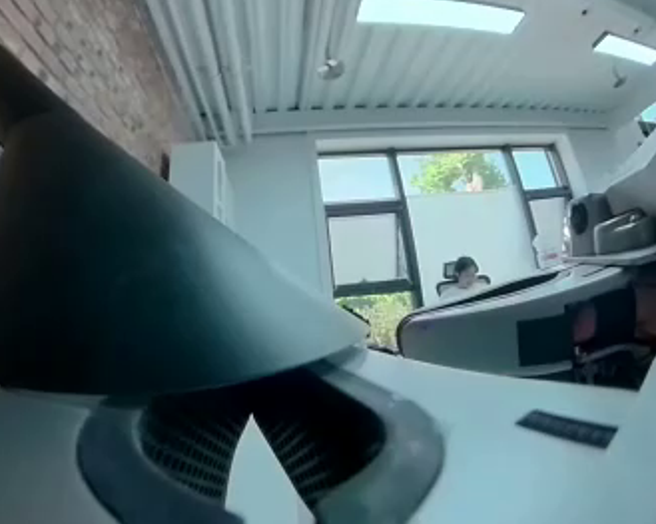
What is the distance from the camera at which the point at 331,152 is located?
129.69 inches

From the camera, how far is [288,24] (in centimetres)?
174.7

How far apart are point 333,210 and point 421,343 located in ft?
10.35

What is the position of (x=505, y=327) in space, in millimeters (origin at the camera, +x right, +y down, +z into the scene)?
(74, 29, 127)

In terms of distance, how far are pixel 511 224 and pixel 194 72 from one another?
3872 millimetres

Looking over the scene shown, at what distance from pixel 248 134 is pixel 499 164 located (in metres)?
3.23

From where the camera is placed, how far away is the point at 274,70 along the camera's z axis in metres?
2.21

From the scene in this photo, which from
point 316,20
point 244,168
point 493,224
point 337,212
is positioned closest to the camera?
point 316,20

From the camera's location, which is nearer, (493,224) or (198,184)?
(198,184)

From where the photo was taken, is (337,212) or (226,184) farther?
(337,212)

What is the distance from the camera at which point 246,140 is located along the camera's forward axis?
104.63 inches

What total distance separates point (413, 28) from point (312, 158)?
5.057 ft

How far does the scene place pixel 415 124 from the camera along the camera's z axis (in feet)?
10.22

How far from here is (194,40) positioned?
4.587 feet

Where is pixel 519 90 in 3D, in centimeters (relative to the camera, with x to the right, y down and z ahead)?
(234.6, -180.4, 300.8)

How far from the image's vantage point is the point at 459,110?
10.605ft

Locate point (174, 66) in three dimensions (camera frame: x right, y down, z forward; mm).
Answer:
(-987, -1285, 1527)

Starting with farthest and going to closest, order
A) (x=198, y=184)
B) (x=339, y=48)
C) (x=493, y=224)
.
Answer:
(x=493, y=224) > (x=339, y=48) > (x=198, y=184)

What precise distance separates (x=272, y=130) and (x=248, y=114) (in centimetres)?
58.6

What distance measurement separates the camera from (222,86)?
1.95 metres

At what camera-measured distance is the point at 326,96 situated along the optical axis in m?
2.73

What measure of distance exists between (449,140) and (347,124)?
4.390 feet
